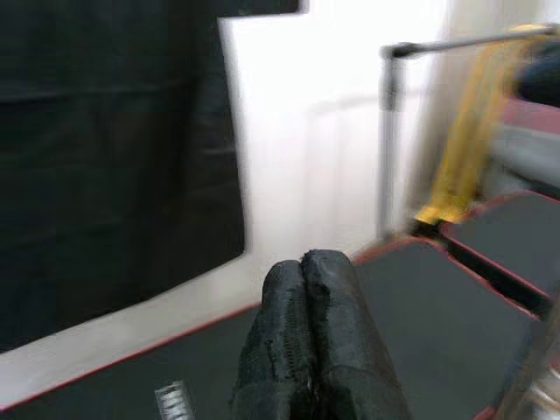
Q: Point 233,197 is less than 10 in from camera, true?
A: No.
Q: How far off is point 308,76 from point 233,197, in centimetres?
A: Close to 28.7 cm.
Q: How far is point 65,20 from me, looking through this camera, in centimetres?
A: 38.5 cm, roughly.
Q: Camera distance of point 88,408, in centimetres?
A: The depth is 41.3 cm.
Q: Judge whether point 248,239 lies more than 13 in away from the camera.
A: Yes.
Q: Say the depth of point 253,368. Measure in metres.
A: The camera is 0.064 m from point 253,368.
